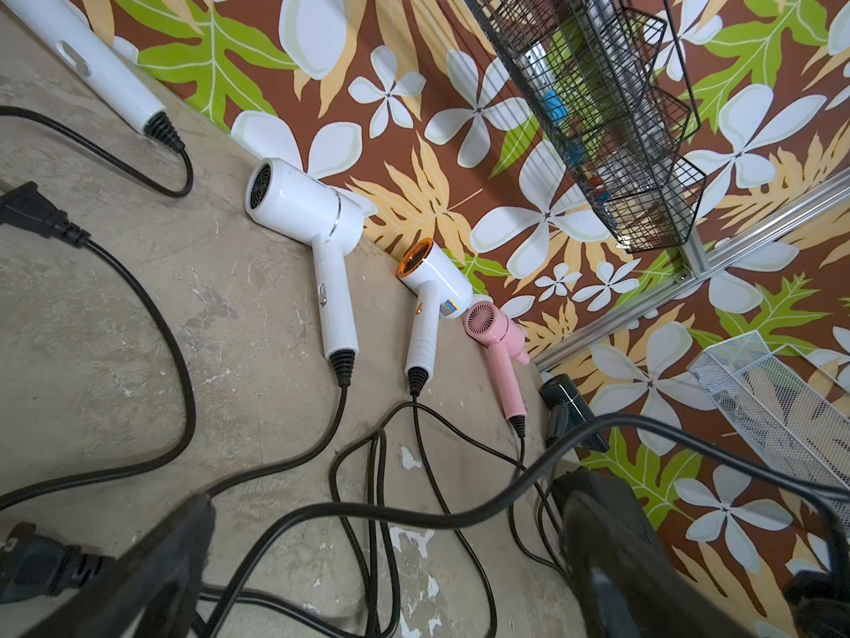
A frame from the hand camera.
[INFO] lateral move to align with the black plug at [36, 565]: left: 14 cm
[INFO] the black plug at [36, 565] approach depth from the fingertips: 2 cm
